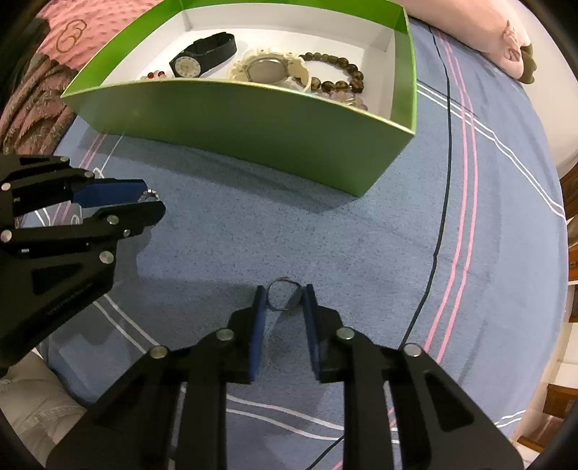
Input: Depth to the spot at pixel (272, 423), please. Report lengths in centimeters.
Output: 11.3 cm.
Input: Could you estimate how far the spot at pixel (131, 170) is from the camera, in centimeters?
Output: 14.9 cm.
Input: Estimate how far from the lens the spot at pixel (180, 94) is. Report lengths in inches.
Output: 3.5 in.
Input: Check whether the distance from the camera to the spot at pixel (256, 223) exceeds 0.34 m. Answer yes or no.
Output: No.
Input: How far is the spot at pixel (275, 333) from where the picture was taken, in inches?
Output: 5.0 in.
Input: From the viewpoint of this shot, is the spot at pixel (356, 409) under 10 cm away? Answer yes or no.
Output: Yes.
